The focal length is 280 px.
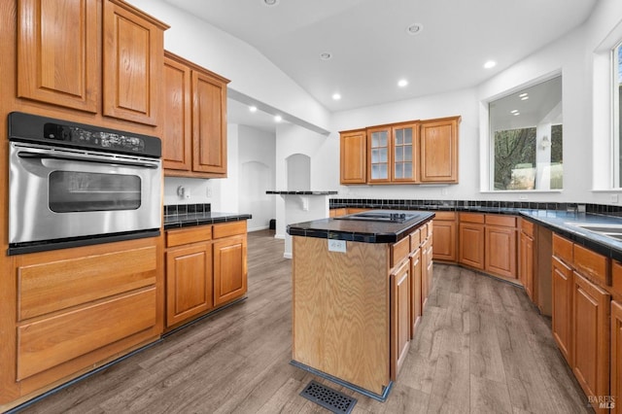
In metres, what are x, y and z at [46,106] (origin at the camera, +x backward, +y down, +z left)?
(-1.61, -0.58, 1.53)

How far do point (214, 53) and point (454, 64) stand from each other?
3322 millimetres

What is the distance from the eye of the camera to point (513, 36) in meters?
3.31

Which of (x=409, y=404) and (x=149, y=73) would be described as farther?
(x=149, y=73)

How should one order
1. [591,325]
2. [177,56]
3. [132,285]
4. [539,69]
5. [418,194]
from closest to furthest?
[591,325] < [132,285] < [177,56] < [539,69] < [418,194]

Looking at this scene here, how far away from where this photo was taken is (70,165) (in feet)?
5.50

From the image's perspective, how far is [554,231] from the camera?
1.98 metres

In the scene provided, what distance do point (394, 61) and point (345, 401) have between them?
13.6 ft

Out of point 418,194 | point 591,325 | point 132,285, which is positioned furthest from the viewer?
point 418,194

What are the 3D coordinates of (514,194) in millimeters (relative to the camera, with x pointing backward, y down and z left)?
(-4172, -183, -3063)

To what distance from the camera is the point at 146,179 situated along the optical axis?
2078 mm

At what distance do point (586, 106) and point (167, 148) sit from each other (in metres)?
4.34

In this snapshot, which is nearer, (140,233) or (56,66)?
(56,66)

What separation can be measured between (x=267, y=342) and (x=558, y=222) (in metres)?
2.45

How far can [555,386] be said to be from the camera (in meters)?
1.66

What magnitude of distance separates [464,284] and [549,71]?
2890 millimetres

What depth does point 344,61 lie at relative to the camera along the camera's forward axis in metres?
4.07

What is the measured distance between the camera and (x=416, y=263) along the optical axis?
216 cm

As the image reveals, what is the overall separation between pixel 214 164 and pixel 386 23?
2506 mm

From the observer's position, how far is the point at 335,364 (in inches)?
68.0

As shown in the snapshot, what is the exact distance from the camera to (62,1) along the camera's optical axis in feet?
5.40

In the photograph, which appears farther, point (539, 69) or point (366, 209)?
point (366, 209)

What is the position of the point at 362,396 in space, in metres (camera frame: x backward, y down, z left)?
(-1.60, 1.09, -0.30)
